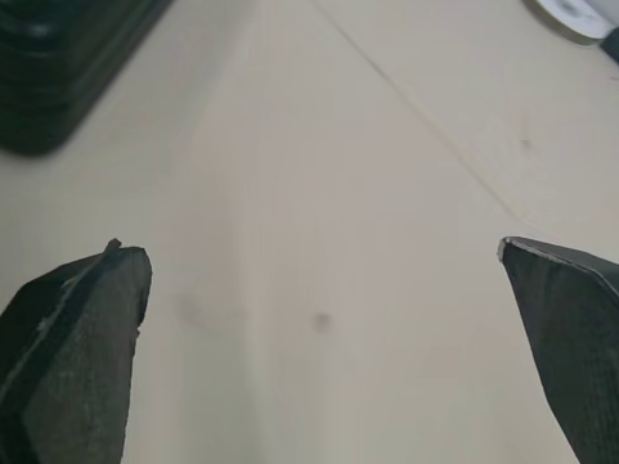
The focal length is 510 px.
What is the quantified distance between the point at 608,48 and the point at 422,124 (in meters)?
0.388

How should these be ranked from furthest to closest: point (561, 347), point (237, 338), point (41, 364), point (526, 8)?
point (526, 8)
point (237, 338)
point (561, 347)
point (41, 364)

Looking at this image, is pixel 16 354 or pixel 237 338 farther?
pixel 237 338

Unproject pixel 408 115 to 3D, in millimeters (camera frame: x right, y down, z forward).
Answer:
(64, -76, 330)

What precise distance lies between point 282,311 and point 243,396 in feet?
0.126

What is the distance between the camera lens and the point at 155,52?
0.258 metres

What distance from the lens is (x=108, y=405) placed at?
7.7 cm

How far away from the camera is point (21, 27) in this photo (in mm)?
155

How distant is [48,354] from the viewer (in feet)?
0.198

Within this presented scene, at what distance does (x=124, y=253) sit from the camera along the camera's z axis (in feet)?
0.290

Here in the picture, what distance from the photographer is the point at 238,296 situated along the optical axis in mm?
202

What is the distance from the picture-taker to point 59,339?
62 mm

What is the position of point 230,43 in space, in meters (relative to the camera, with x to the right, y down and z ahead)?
(-0.045, -0.109, 0.289)

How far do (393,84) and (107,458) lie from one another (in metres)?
0.310

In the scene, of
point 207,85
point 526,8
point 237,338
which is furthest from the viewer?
point 526,8

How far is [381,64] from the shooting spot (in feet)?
1.147

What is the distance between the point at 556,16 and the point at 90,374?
0.622 m

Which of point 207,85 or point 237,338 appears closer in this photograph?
point 237,338

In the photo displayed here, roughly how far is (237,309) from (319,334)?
0.035 meters

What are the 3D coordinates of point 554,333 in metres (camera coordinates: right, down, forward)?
(0.039, 0.016, 0.085)

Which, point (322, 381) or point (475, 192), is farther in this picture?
point (475, 192)

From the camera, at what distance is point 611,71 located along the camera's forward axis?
554 millimetres

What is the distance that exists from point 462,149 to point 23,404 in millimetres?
316
